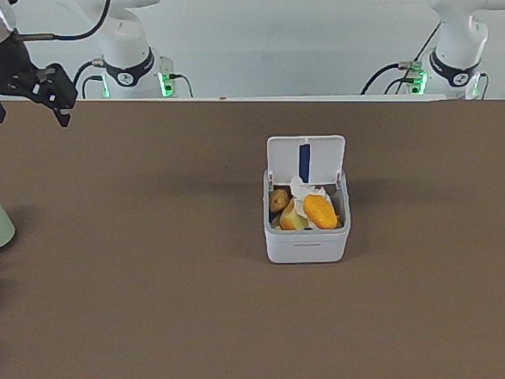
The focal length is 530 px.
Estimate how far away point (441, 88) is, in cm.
134.4
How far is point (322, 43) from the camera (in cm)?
188.7
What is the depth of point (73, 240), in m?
1.014
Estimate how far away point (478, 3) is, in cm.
113.9
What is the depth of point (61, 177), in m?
1.102
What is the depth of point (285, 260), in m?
0.969
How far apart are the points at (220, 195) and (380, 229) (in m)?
0.332
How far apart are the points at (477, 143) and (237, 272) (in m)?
0.612
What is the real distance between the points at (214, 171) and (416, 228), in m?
0.436
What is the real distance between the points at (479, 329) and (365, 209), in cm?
31.4
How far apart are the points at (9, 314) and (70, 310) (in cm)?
10.5
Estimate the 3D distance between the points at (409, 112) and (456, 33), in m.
0.206
